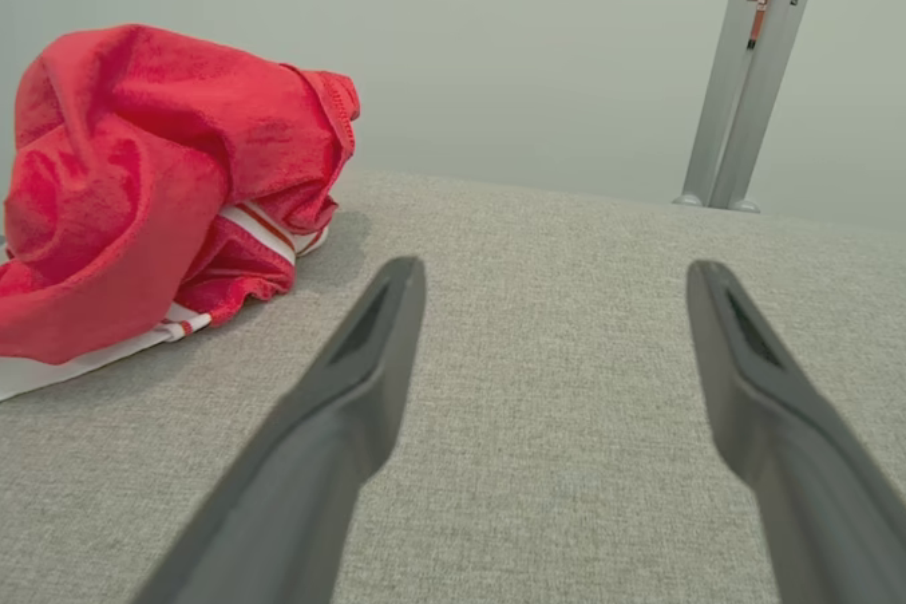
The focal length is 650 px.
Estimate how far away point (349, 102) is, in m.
0.324
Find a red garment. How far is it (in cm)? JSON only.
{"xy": [188, 143], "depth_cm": 26.8}
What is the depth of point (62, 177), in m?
0.223
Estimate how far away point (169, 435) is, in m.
0.238
